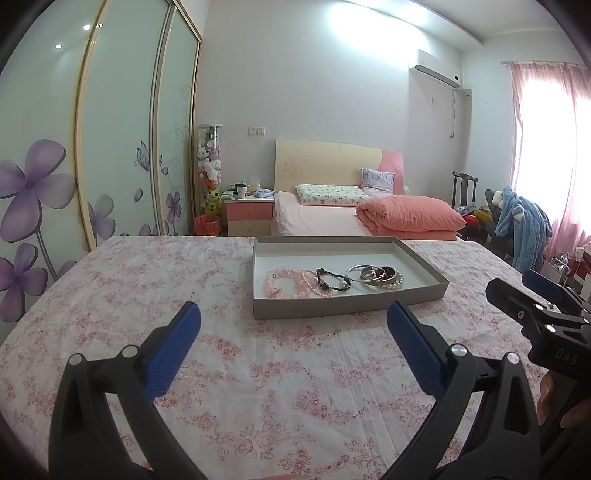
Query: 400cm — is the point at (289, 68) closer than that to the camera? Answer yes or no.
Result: yes
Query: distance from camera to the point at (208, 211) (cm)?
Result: roughly 214.5cm
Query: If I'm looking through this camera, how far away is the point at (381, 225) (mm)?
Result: roughly 1400mm
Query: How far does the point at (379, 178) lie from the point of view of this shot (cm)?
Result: roughly 225.7cm
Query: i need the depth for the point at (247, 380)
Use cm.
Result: roughly 19.9cm
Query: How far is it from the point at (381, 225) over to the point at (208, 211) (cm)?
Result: roughly 161.2cm
